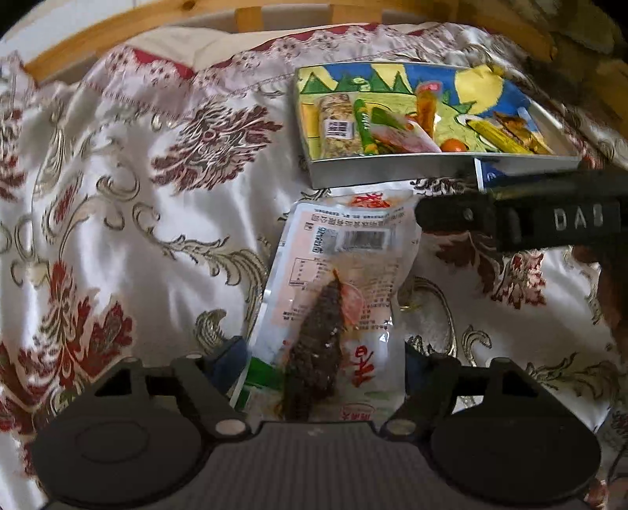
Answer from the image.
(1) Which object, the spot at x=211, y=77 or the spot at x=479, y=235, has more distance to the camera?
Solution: spot at x=211, y=77
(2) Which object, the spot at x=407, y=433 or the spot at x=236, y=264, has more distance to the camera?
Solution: spot at x=236, y=264
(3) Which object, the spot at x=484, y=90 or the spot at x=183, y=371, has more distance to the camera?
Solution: spot at x=484, y=90
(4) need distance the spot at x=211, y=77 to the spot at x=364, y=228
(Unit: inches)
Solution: 15.3
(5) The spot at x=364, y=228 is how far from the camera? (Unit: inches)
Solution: 7.4
